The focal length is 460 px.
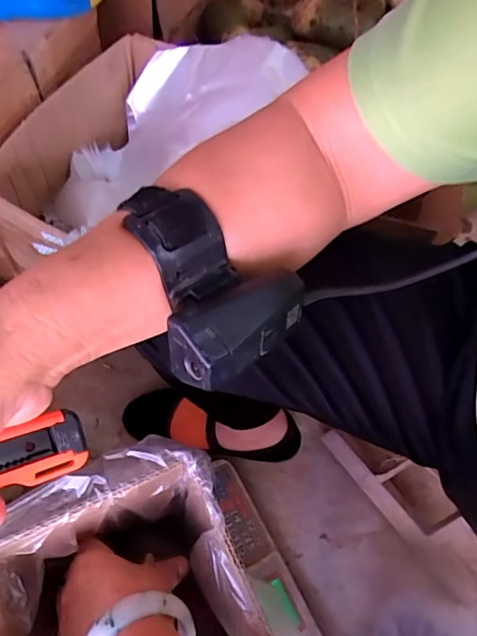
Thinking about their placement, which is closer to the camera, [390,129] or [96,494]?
[390,129]

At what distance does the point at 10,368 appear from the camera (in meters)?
0.167

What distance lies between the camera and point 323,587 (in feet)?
1.869

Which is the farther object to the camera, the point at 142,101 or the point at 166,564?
the point at 142,101

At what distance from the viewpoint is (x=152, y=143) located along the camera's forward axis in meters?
0.690

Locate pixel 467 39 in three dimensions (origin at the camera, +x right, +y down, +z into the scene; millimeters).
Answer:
(92, -112, 200)

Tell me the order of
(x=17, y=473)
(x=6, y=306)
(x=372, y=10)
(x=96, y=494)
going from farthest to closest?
(x=372, y=10) > (x=96, y=494) > (x=17, y=473) > (x=6, y=306)

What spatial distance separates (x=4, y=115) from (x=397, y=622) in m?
0.748

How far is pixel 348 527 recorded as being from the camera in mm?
608

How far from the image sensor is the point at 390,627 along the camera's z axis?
0.493m

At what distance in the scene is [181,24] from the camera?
0.877m

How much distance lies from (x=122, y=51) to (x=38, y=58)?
0.122 m

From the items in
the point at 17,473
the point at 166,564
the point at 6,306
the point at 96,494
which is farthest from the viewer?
the point at 166,564

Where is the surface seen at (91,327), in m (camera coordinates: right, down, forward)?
(-0.063, 0.004, 0.194)

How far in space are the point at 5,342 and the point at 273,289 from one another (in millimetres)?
118

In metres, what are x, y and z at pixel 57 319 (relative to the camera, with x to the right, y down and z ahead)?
(-0.072, 0.001, 0.179)

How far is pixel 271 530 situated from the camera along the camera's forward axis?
59.5cm

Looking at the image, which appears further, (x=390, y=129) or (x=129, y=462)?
(x=129, y=462)

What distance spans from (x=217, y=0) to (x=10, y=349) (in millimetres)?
1017

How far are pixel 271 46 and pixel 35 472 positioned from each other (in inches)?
22.98

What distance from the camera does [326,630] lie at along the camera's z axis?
550mm

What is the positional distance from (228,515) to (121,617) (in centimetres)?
31.7

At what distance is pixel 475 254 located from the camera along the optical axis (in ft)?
0.941
